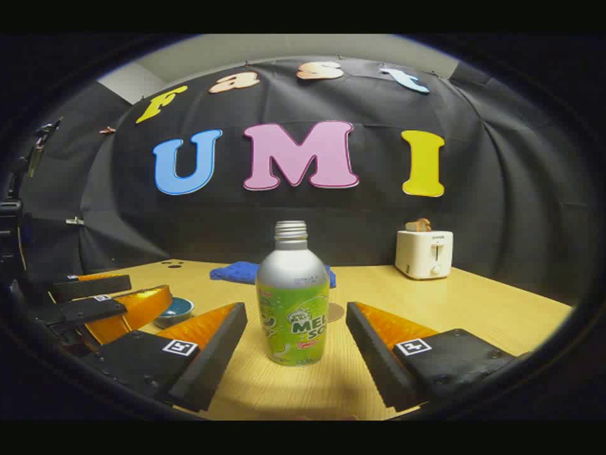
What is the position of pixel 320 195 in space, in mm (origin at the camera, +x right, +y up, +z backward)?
(59, 122, -667)

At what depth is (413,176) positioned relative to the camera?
632 millimetres

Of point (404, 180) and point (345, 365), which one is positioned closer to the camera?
point (345, 365)

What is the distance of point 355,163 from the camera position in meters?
0.647

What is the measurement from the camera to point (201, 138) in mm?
642

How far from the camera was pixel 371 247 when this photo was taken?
681 millimetres

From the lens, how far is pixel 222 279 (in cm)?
53.7

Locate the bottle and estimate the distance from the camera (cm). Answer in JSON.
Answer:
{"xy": [293, 303], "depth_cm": 16.8}

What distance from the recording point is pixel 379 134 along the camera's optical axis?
2.060 feet

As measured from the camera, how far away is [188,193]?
0.663 meters

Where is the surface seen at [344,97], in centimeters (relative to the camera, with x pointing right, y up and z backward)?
(16.7, 58.2, -62.4)

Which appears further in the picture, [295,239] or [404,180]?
[404,180]

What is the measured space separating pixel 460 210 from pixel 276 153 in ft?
2.489

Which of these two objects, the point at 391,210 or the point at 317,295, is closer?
the point at 317,295

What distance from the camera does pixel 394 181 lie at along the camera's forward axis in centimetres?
64.5

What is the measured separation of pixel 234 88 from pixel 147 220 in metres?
0.730

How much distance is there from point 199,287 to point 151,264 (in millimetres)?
390

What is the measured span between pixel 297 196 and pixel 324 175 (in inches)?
4.76
